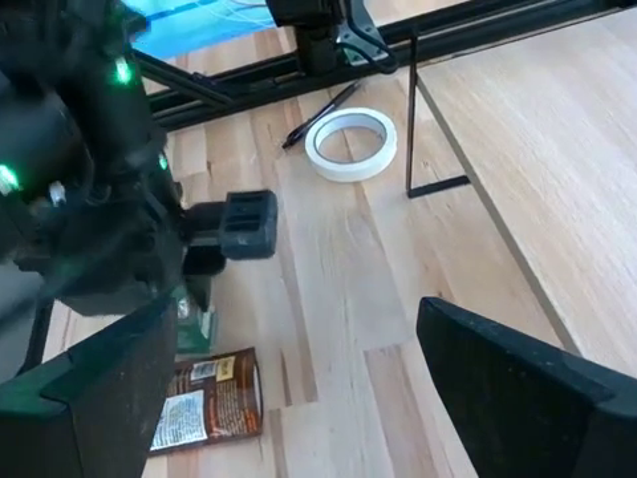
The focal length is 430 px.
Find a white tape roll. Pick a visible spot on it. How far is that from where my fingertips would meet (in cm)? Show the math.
Where the fingertips would meet: pixel (302, 314), depth ≈ 10.9 cm
White tape roll: pixel (353, 117), depth ≈ 51.1 cm
Forward = object depth - fingertip depth = 51.1 - 10.9 = 40.2 cm
Right of the fingertips ≈ 10.0 cm
Down from the fingertips ≈ -16.5 cm
Straight-line distance = sqrt(forward^2 + right^2 + down^2) = sqrt(40.2^2 + 10.0^2 + (-16.5)^2) = 44.6 cm
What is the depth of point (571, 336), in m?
0.199
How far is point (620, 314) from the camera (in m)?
0.199
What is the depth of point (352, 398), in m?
0.347
